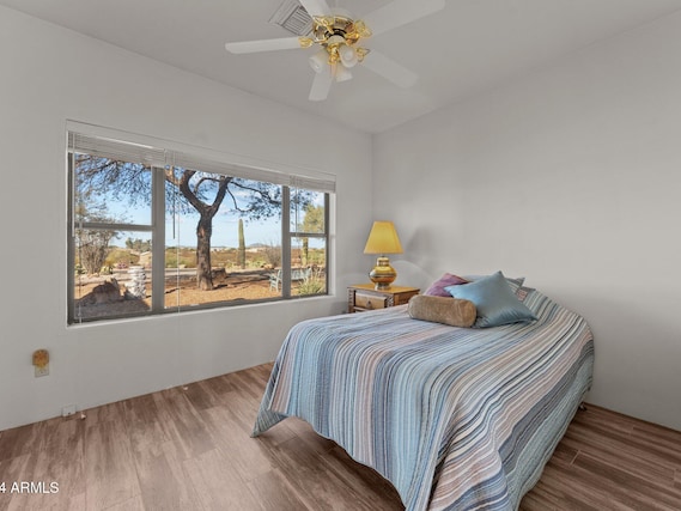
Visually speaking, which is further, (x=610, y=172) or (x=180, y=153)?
(x=180, y=153)

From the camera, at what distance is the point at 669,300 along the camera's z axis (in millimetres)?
1991

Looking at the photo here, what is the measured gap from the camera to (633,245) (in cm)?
212

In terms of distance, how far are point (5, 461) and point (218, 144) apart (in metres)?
2.46

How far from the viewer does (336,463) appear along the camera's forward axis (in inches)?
68.5

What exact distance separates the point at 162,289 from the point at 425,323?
7.14 feet

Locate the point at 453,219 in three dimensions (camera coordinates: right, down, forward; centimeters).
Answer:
(115, -36, 324)

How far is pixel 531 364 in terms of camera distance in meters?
1.53

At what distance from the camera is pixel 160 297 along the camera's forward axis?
2807 mm

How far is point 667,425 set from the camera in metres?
2.00

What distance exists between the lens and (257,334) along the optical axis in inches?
127

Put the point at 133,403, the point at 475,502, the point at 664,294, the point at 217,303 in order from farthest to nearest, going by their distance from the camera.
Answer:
the point at 217,303 → the point at 133,403 → the point at 664,294 → the point at 475,502

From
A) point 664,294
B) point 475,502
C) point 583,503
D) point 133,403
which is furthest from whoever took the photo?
point 133,403

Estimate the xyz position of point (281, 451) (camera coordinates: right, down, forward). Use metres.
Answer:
(-0.32, 1.10, 1.85)

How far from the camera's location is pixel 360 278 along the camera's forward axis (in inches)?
160

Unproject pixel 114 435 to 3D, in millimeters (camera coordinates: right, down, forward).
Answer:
(-1364, 1088, 2043)

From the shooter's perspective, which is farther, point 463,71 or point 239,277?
point 239,277

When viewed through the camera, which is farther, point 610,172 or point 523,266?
point 523,266

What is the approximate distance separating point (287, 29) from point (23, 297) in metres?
2.42

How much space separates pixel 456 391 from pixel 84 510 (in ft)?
5.47

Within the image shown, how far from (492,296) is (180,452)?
2085 mm

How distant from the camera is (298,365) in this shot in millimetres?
1862

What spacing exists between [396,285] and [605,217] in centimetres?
208
